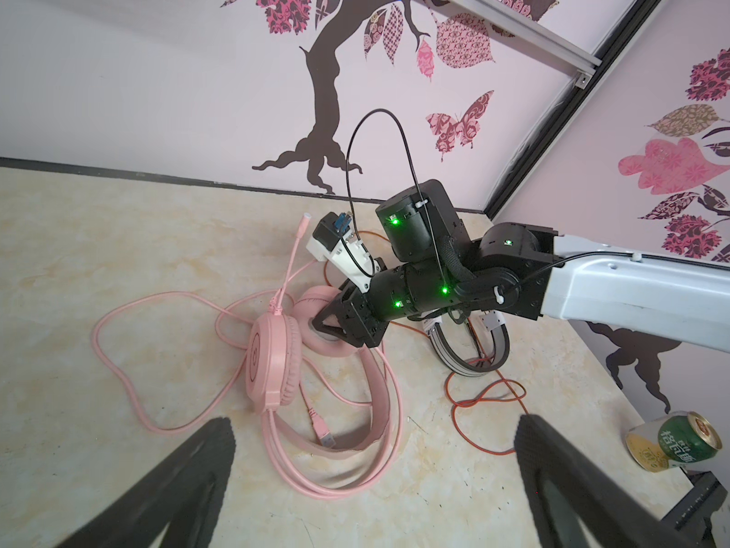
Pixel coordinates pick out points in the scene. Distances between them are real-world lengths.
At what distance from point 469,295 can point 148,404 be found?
0.36 metres

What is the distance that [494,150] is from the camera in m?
0.85

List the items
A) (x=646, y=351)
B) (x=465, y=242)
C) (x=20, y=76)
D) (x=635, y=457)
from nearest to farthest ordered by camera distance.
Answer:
1. (x=465, y=242)
2. (x=20, y=76)
3. (x=635, y=457)
4. (x=646, y=351)

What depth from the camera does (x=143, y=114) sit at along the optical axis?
512mm

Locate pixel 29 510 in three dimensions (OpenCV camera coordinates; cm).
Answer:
(-28.7, 18.9, 27.9)

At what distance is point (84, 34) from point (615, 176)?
103.0 centimetres

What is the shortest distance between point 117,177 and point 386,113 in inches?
20.76

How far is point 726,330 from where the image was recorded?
221mm

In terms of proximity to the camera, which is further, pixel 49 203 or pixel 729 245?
pixel 729 245

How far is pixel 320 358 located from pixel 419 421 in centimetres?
16.8

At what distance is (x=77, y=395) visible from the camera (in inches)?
13.22

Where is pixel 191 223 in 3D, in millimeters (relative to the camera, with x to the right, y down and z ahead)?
(-294, -82, 527)

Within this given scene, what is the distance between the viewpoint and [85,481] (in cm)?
30.0

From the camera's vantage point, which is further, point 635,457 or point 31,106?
point 635,457

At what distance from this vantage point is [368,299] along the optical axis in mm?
364

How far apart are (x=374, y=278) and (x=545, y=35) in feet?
2.03

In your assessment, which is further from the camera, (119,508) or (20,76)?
(20,76)

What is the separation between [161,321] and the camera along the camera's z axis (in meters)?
0.41

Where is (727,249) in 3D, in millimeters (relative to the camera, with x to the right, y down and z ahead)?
(676, -43, 552)

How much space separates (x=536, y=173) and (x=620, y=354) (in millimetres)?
493

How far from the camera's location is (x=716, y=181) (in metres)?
0.56

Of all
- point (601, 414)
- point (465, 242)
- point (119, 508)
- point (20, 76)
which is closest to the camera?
point (119, 508)

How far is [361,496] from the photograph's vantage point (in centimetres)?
37.1
